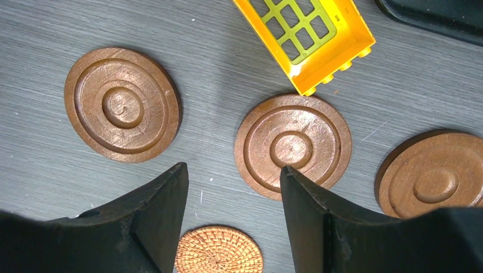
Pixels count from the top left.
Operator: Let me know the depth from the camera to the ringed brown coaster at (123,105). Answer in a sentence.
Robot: The scene depth at the ringed brown coaster at (123,105) is 23.3 centimeters.
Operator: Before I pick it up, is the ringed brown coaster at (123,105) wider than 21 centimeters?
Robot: No.
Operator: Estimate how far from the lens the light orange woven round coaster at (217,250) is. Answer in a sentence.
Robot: The estimated depth of the light orange woven round coaster at (217,250) from the camera is 28.6 centimeters.
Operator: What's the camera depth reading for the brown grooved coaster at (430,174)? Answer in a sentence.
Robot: From the viewpoint of this photo, the brown grooved coaster at (430,174) is 23.5 centimeters away.
